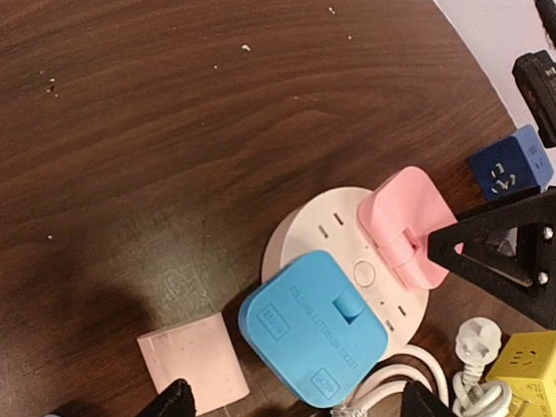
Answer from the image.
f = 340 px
[request] How far off is the round white socket at (311, 230) from whoever took this picture? Reply in plain English.
[reply] It's about 0.174 m away.
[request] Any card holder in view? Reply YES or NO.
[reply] NO
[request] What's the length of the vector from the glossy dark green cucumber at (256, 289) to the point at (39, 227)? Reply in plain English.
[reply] This photo doesn't show any glossy dark green cucumber.
[request] does the navy cube socket exceed 0.1 m in distance from the camera
Reply YES or NO.
[reply] YES
[request] Where in the image can you see the yellow cube socket?
[reply] (537, 371)
